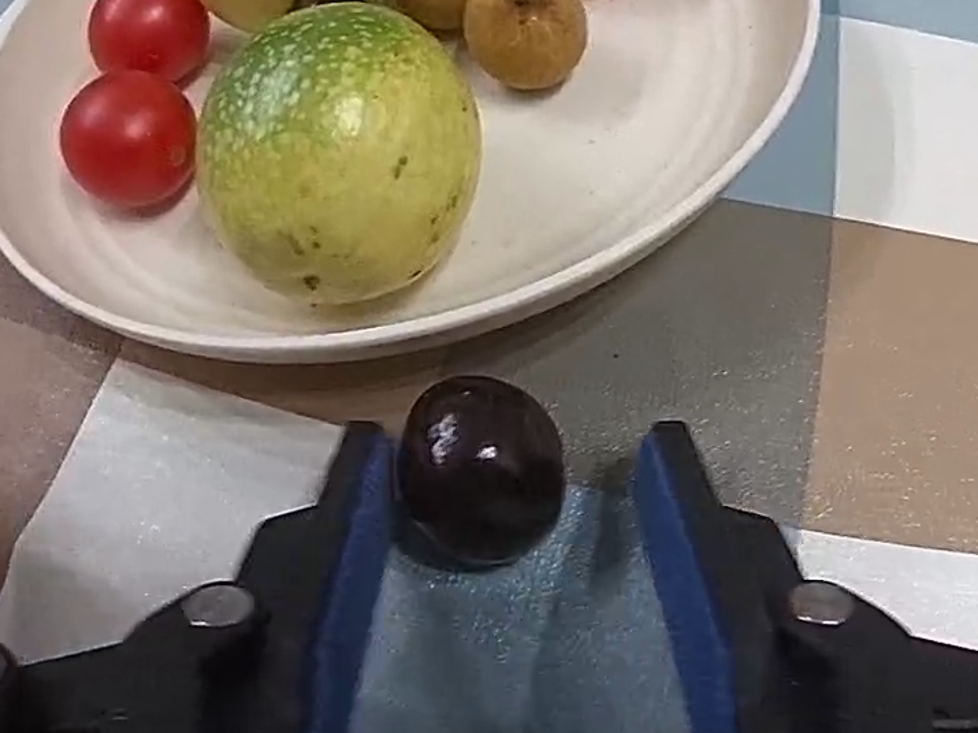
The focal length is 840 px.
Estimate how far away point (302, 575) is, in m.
0.083
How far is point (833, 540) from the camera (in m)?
0.120
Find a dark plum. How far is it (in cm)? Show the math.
Position in the image: (476, 454)
Opposite edges: (480, 376), (480, 568)
Span in the image = 568 - 376 = 192 px
Actual span ≈ 2.8 cm
Distance from the camera = focal length · actual span / span in the image = 840 · 2.8 / 192 = 12.2 cm
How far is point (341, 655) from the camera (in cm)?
7.8
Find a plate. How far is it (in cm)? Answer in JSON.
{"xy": [598, 170], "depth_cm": 16.7}
